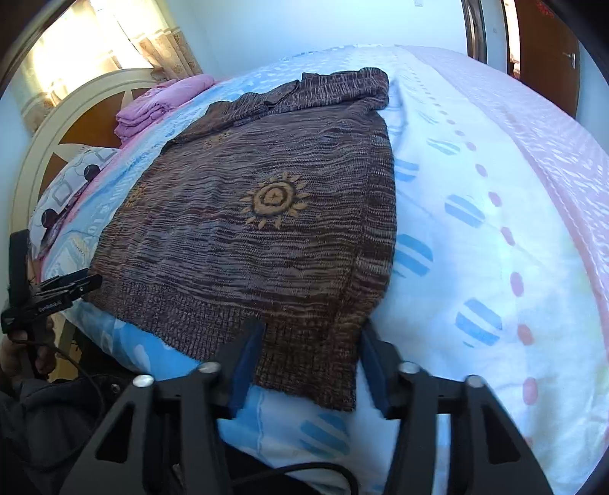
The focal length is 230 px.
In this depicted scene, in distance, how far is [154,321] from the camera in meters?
0.155

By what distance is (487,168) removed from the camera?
14.0 centimetres

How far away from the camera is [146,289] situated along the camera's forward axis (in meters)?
0.169

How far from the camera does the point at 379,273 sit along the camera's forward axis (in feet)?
0.403

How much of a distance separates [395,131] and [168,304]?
0.826 ft

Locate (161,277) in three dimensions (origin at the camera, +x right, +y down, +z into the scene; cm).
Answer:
(-12.1, 1.3, 16.8)

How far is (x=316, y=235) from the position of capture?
14.6 centimetres

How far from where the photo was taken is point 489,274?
0.344 feet

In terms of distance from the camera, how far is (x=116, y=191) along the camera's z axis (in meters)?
0.358

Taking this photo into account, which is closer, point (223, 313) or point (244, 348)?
point (244, 348)

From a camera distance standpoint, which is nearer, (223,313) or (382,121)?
(223,313)

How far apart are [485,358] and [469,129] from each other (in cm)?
22.9

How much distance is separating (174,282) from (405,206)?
17.8cm

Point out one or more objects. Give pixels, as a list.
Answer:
- pillow (72, 179)
- headboard (46, 145)

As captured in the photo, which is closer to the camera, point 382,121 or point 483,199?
point 483,199

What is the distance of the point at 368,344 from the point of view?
92 mm

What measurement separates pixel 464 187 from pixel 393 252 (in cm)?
8.2

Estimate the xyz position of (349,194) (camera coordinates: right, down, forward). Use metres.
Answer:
(0.029, -0.046, 0.154)
